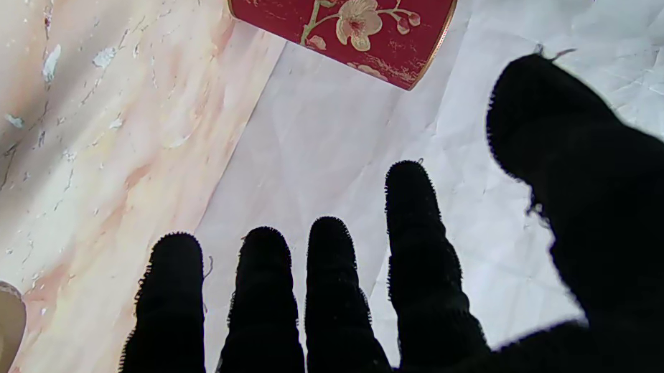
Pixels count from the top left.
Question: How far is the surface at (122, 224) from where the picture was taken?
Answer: 288 millimeters

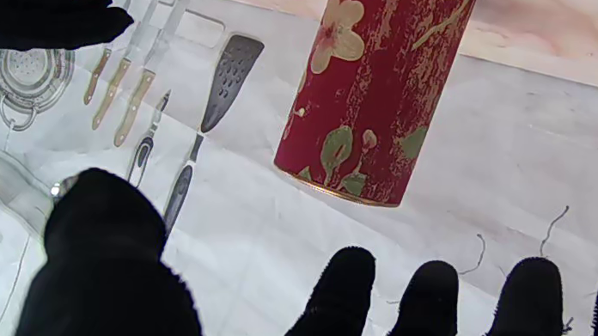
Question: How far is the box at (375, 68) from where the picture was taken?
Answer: 297 millimeters

